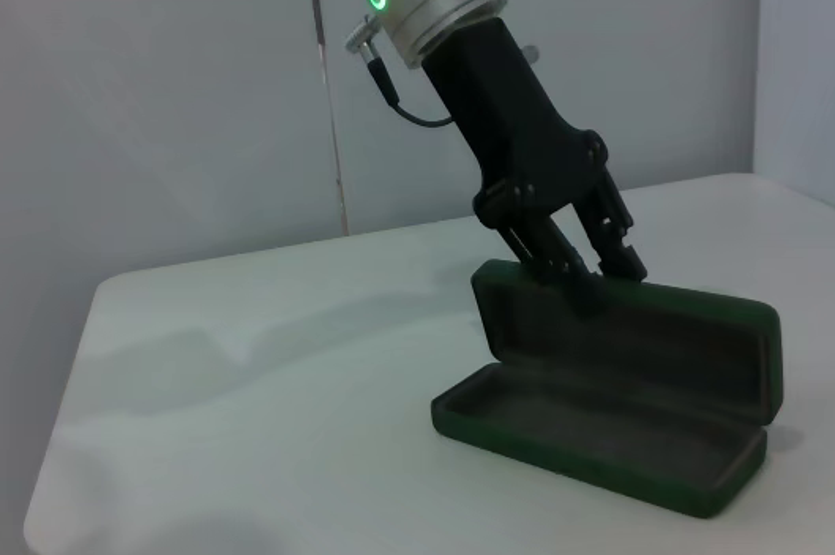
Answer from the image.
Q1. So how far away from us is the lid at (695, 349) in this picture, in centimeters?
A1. Its depth is about 47.2 centimeters.

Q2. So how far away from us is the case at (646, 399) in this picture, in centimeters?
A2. Its depth is about 50.3 centimeters.

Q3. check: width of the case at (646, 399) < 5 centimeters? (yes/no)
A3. no

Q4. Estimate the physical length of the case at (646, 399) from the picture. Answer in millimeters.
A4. About 158 millimeters.

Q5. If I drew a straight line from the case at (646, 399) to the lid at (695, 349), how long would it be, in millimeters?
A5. My estimate is 43 millimeters.

